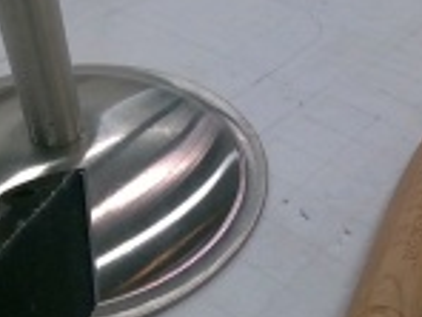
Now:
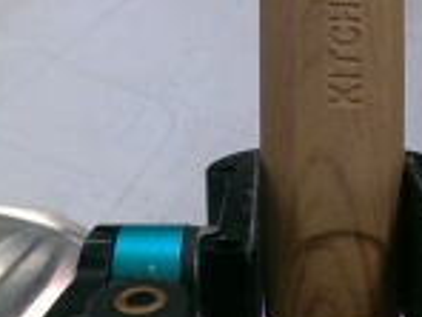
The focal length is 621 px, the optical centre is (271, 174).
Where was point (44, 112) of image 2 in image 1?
[192, 7]
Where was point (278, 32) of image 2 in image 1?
moved
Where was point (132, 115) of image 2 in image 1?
[279, 20]
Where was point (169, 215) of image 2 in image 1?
[308, 101]
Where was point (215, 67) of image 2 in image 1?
out of view
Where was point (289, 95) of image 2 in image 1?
moved
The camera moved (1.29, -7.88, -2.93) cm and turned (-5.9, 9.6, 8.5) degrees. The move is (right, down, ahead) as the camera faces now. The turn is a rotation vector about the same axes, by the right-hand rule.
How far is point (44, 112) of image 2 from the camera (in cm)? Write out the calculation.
Match in image 1: (192, 7)
Lens distortion: small
With the camera's turn undone = (192, 7) rotated by (5.9, -9.6, -8.5) degrees = (47, -49)
Parallax in y = -49 − 112 = -161 px
Pixels from centre = -49 − 174 = -223 px
Depth = (focal length × move down − pixels from centre × move ahead) ÷ parallax = (621 × (-7.88) − (-223) × (-2.93)) ÷ (-161) = (-4893.48 − 653.39) ÷ (-161) = -5546.87 ÷ (-161) = 34.5 cm
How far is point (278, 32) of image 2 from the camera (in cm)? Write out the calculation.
Match in image 1: it moved, so can't triangulate
Estimated depth ≈ 8.7 cm
